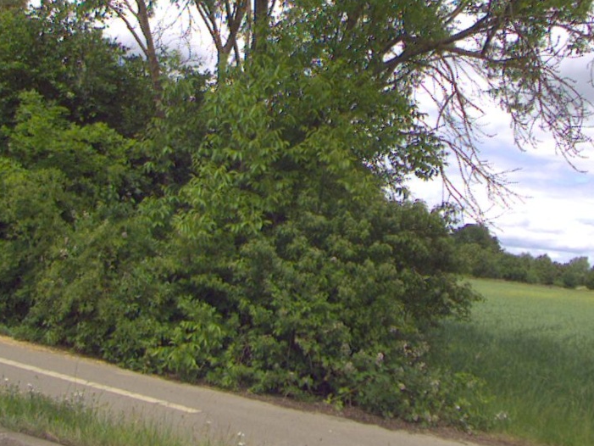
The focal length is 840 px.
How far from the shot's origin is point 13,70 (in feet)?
46.5

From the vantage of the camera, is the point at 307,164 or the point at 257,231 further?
the point at 307,164

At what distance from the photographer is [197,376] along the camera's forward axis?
11318 millimetres

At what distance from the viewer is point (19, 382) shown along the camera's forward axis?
29.7 ft

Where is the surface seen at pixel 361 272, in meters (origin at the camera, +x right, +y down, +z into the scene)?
(0.82, 0.63, 11.12)

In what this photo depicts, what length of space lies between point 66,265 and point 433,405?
17.8ft

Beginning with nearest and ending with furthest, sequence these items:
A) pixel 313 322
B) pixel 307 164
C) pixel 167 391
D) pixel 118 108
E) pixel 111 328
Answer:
pixel 167 391 < pixel 313 322 < pixel 111 328 < pixel 307 164 < pixel 118 108

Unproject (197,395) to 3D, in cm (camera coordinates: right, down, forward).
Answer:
(-123, 205, 1018)

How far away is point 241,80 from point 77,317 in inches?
171

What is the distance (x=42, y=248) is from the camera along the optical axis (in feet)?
39.7

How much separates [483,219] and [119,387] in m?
11.6

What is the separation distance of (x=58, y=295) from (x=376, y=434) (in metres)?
4.99

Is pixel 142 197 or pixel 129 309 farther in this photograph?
pixel 142 197

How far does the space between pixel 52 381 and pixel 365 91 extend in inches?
244

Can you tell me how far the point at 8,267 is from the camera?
11967 mm

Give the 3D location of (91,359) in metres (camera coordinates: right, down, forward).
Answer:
(-2.97, 1.89, 11.81)

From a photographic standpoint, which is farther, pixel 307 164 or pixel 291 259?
pixel 307 164

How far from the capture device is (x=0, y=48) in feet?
46.9

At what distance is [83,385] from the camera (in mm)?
9584

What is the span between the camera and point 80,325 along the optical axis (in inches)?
465

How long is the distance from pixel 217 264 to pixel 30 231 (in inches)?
151

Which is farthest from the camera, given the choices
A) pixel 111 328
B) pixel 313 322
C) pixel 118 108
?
pixel 118 108

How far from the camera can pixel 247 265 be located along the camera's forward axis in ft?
37.8
